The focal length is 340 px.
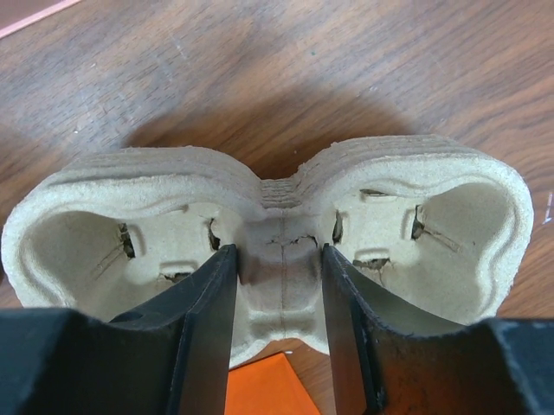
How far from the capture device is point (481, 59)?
18.4cm

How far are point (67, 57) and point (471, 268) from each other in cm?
21.9

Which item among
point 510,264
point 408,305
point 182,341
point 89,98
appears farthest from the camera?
point 89,98

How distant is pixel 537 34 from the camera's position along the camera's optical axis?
18.1 cm

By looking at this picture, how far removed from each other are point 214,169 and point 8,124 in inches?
4.94

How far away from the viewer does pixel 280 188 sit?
0.162 m

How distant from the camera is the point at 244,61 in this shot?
173mm

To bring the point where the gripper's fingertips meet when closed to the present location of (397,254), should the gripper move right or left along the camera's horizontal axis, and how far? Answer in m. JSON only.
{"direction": "right", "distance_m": 0.066}

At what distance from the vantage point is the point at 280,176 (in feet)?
0.660

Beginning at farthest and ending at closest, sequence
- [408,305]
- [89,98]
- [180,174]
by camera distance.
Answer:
1. [89,98]
2. [180,174]
3. [408,305]

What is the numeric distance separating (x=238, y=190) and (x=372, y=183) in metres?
0.052

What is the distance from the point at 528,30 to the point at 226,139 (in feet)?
0.567

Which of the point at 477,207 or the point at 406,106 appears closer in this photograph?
the point at 477,207

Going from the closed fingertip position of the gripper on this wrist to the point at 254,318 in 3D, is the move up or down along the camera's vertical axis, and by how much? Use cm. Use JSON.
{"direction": "down", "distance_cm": 3.0}

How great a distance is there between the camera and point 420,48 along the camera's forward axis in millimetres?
179

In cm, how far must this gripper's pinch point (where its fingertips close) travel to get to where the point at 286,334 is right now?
4.1

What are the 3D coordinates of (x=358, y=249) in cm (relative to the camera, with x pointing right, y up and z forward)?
(4.2, -2.0, 19.0)

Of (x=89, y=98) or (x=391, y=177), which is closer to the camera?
(x=391, y=177)

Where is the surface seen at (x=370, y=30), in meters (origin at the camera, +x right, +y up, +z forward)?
(0.044, 0.093, 0.173)

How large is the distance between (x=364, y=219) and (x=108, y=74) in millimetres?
151

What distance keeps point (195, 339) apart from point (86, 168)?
0.329 ft

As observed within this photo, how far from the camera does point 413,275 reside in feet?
0.616

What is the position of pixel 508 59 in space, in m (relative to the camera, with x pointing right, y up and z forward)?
(0.124, 0.085, 0.185)

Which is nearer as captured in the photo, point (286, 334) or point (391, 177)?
point (391, 177)

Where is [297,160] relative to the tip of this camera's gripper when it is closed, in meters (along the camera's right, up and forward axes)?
(0.009, 0.048, 0.049)

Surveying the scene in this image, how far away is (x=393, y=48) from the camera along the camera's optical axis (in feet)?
0.582

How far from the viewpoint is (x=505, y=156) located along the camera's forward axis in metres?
0.210
